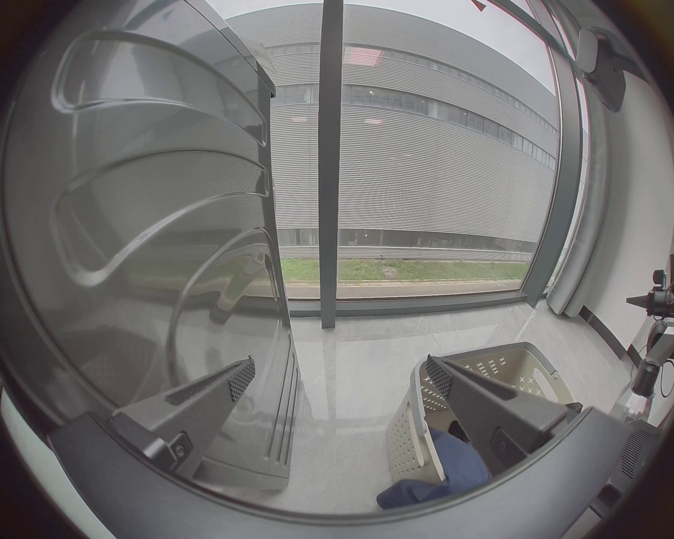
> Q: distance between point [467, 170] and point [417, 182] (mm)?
271 millimetres.
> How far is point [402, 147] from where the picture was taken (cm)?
63.2 centimetres.
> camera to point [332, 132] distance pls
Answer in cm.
47.2 centimetres.
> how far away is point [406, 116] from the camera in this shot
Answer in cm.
56.8 centimetres.
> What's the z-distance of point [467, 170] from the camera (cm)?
66.8 centimetres.
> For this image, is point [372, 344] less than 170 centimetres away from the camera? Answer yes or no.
Yes.
